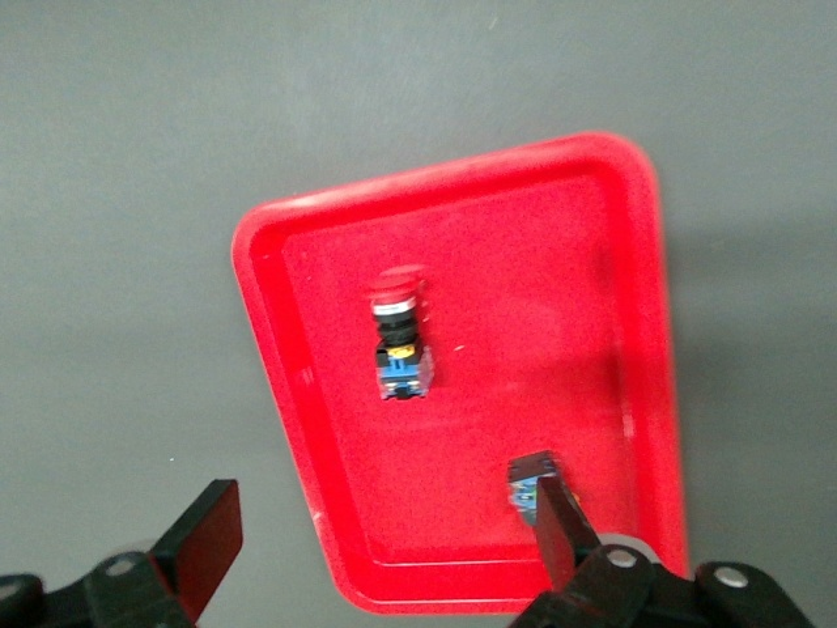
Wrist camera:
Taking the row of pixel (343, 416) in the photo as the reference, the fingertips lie below it.
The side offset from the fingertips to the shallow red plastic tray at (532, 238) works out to 8.0 centimetres to the right.
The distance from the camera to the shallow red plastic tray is 32.3 centimetres.
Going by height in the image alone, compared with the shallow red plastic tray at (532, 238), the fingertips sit lower.
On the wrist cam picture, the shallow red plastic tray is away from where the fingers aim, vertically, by 9.9 centimetres up.
